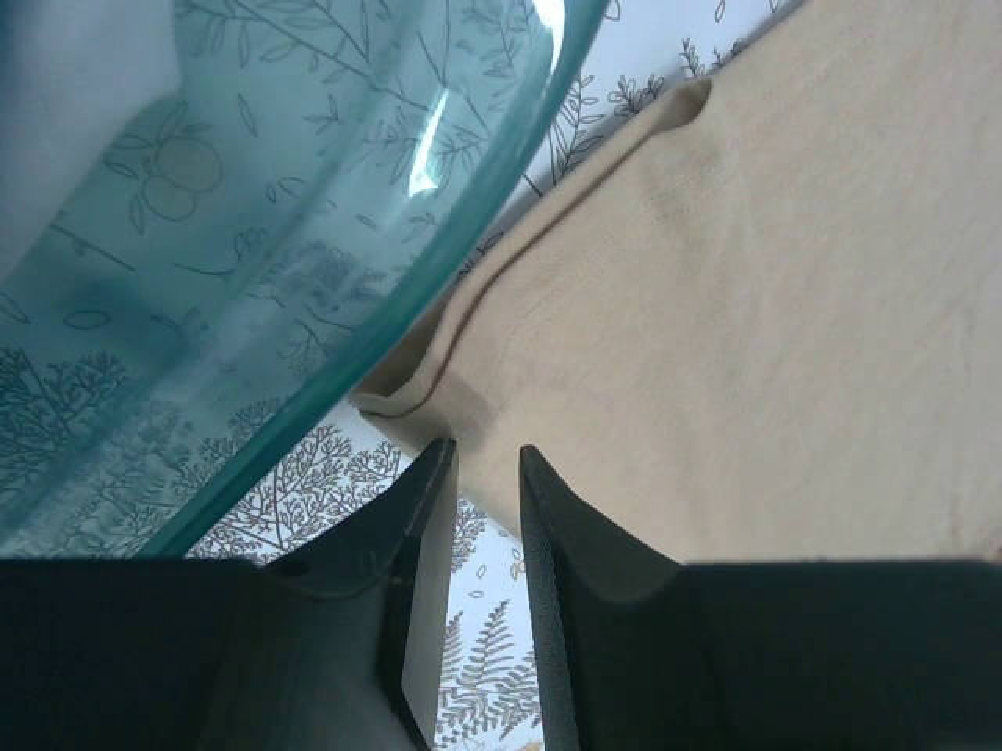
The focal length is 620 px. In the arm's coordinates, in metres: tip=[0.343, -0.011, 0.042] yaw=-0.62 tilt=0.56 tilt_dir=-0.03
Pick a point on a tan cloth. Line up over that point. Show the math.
Tan cloth: at (739, 327)
Where the gripper would land: (444, 405)
Error right in the image ≈ 0.109 m
Error up in the image ≈ -0.002 m
Image right, in the arm's axes = (cos(yaw), sin(yaw)) = (cos(-0.62), sin(-0.62)) = (0.814, -0.581)
Image up, in the arm's axes = (-sin(yaw), cos(yaw)) = (0.581, 0.814)
Move = error right × image right + error up × image up = 0.109 × (0.814, -0.581) + (-0.002) × (0.581, 0.814) = (0.088, -0.065) m
Target = tip + move = (0.343, -0.011) + (0.088, -0.065) = (0.431, -0.076) m
Length of the move = √(0.088² + (-0.065)²) = 0.109 m
Lined up before moving (within 0.02 m)? 0.109 ≥ 0.02, so no
